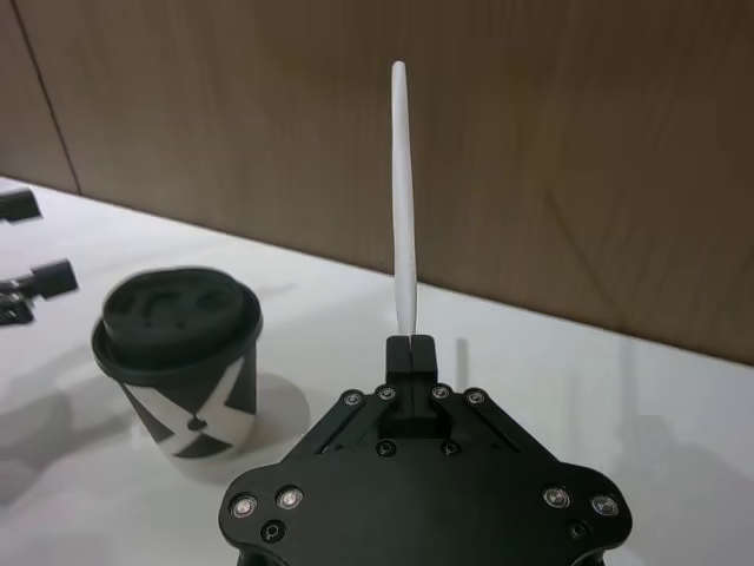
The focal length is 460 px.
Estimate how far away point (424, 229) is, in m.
0.43
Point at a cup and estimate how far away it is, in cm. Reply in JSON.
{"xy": [177, 330], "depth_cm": 23.6}
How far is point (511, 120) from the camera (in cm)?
35.2
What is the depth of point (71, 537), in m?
0.25
